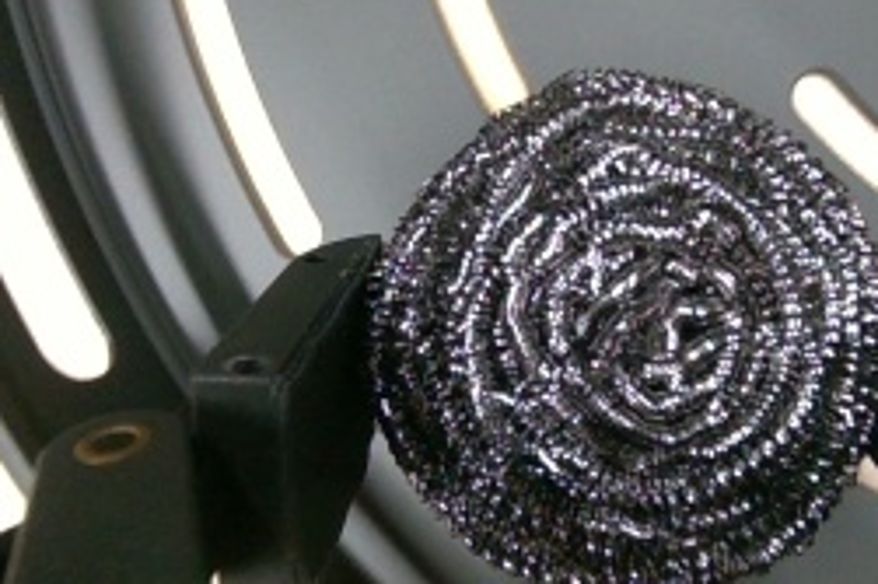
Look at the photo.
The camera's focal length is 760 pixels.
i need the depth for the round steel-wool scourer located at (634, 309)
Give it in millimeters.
69 mm.
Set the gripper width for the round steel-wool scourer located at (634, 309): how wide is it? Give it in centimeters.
5.0 cm.
